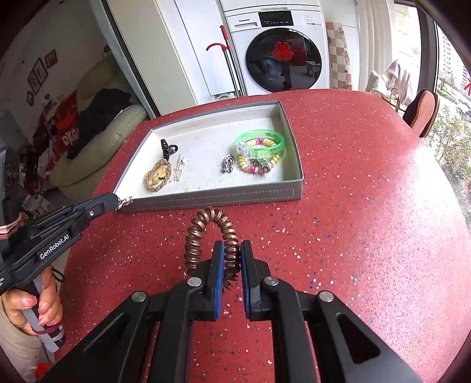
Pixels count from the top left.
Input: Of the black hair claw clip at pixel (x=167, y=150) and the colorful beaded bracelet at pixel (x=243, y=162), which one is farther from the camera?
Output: the black hair claw clip
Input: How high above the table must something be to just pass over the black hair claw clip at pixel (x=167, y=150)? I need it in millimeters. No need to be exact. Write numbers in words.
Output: thirty-two millimetres
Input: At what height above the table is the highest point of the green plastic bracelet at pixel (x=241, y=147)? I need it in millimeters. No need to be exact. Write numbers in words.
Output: thirty-one millimetres
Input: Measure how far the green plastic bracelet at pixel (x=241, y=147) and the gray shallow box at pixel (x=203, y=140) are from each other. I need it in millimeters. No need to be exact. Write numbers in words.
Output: one hundred eleven millimetres
